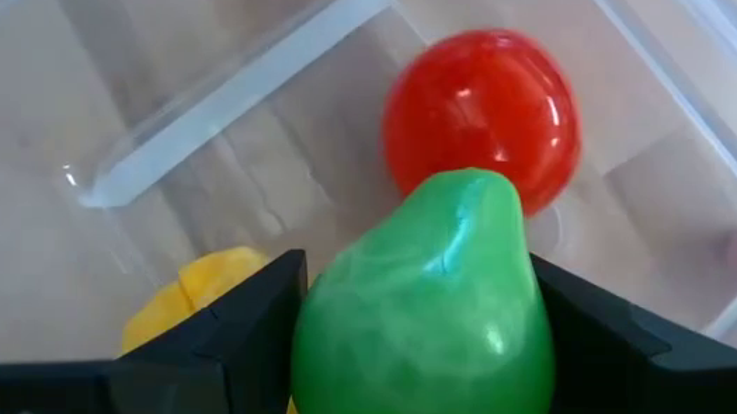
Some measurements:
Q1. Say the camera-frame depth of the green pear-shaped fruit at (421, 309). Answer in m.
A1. 0.072 m

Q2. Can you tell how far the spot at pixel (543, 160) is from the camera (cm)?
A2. 11.8 cm

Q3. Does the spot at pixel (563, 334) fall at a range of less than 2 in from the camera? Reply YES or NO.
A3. NO

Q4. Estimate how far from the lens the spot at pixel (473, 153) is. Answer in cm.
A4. 11.6 cm

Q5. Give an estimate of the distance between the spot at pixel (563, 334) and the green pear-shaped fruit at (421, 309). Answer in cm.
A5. 2.7 cm

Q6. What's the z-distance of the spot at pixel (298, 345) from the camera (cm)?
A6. 8.0 cm

